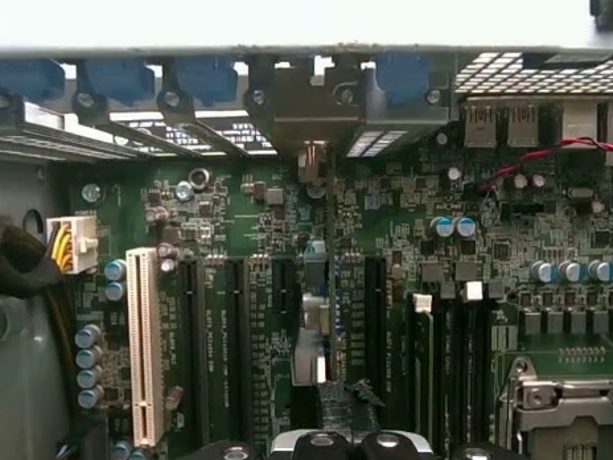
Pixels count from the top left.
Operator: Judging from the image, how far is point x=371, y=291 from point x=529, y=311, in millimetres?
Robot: 73 mm.
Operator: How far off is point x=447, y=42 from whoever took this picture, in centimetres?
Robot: 8.1 cm.
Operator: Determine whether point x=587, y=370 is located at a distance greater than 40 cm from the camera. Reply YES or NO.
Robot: NO.
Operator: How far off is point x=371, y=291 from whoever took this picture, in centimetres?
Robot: 22.6 cm.
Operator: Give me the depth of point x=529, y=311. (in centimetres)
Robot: 23.1 cm.
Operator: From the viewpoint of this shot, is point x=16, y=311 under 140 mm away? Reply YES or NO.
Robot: NO.
